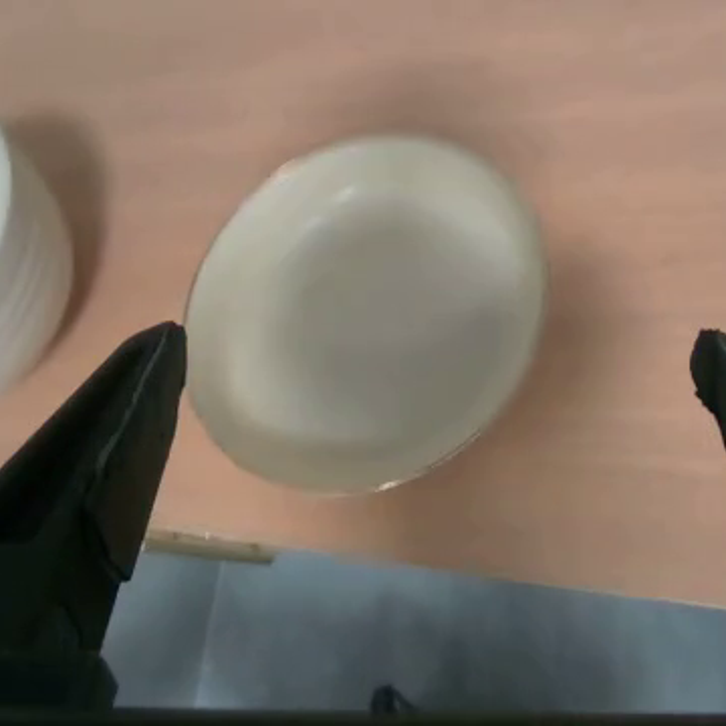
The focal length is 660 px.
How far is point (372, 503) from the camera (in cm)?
24.3
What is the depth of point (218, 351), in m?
0.274
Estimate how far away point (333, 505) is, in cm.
24.6
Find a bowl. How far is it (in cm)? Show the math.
Location: (370, 293)
Edge pixels: (186, 315), (543, 315)
Apparent size = 543 − 186 = 357 px
Physical size ≈ 14.2 cm
Distance from the camera = focal length × physical size / apparent size = 660 × 14.2 / 357 = 26.3 cm
